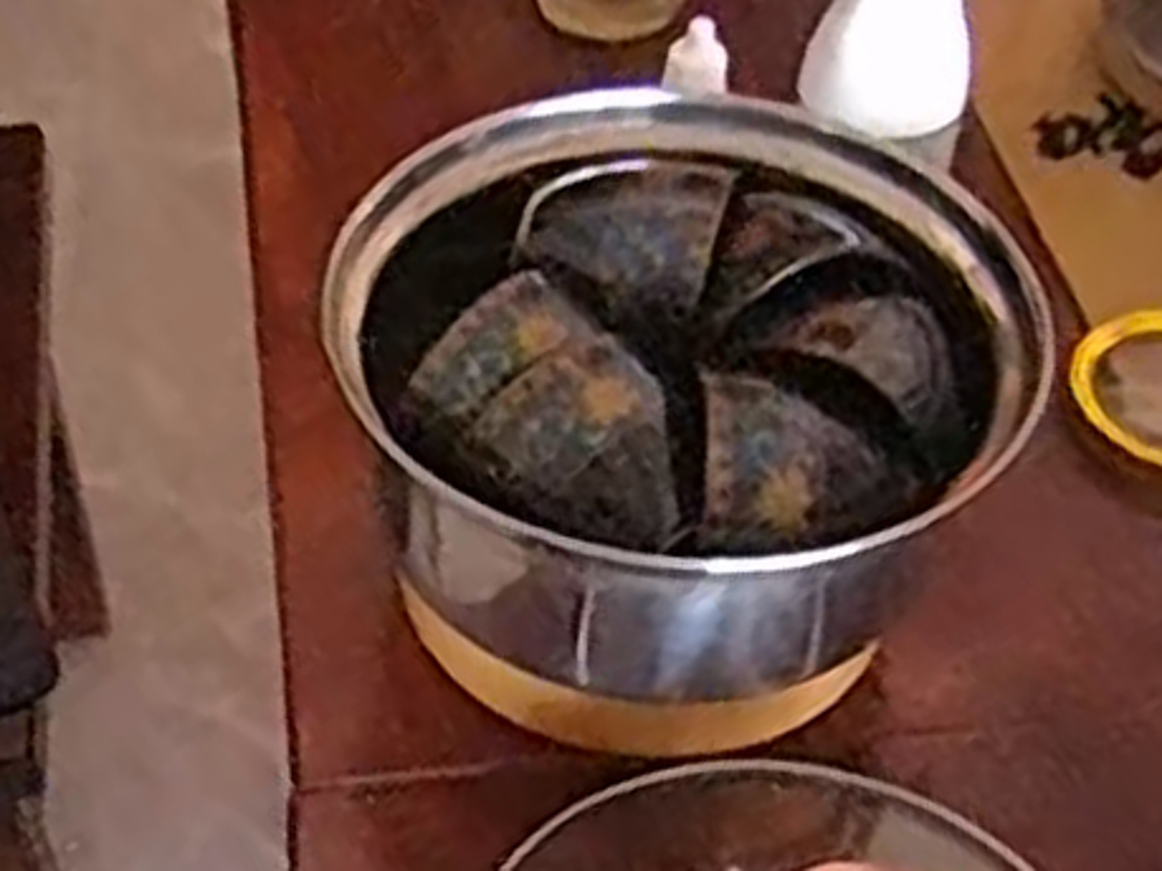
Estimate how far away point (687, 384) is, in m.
0.404
